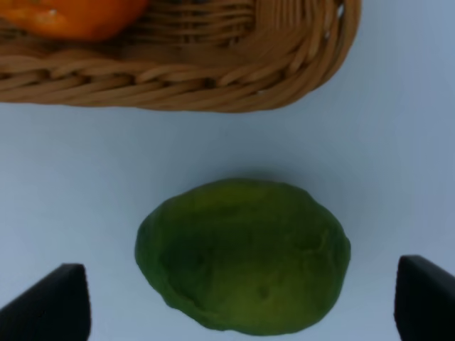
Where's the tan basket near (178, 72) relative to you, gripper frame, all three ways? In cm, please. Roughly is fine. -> Move the gripper 2 centimeters left, 5 centimeters up and 4 centimeters forward.
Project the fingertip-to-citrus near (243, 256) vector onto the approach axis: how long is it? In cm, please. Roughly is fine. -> I'd say 2 centimeters.
